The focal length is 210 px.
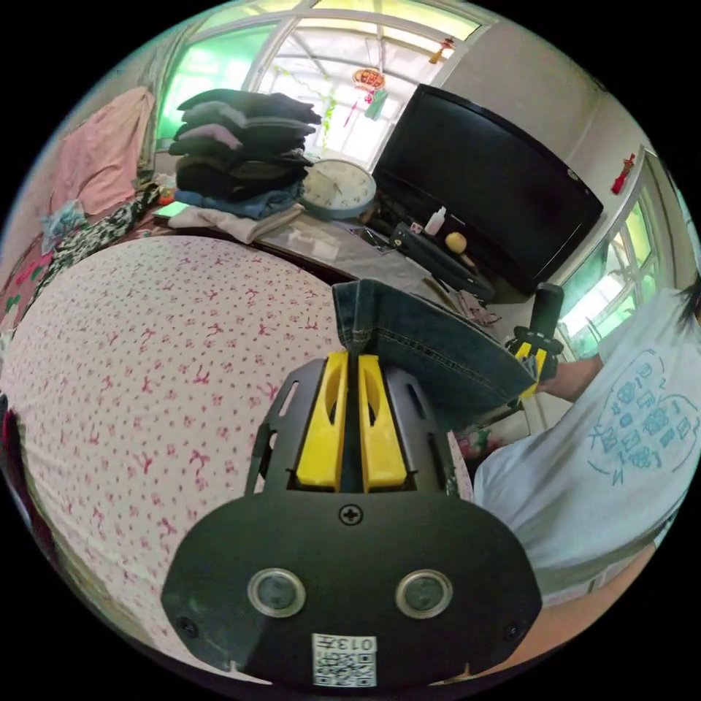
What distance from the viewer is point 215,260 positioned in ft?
1.32

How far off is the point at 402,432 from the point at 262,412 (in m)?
0.26

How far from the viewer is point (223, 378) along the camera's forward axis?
0.918 ft

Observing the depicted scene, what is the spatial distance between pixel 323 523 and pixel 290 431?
0.126 ft

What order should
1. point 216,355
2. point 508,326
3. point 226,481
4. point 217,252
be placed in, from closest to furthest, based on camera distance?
point 226,481, point 216,355, point 217,252, point 508,326

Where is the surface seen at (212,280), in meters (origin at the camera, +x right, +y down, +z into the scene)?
(-0.307, -0.166, 0.368)

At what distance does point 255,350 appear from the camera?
1.070 feet

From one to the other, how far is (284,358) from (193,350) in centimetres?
16.0

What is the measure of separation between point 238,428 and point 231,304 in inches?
9.46

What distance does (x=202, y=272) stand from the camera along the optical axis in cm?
36.9

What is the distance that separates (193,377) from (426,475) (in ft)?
1.10

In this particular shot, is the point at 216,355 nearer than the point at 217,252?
Yes

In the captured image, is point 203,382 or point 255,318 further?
point 255,318

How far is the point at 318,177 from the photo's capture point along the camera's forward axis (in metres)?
0.69

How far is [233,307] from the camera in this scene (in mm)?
355

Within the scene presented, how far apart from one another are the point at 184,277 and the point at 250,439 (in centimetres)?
38.4

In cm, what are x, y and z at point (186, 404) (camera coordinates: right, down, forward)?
(-24.2, 6.9, 23.5)

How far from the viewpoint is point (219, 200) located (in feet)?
1.27

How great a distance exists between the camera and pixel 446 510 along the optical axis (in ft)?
0.15

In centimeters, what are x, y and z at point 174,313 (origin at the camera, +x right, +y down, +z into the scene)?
(-33.7, -8.2, 29.5)

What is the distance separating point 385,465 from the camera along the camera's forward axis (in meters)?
0.07

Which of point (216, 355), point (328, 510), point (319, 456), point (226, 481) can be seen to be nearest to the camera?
point (328, 510)

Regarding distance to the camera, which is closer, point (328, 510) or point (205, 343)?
point (328, 510)
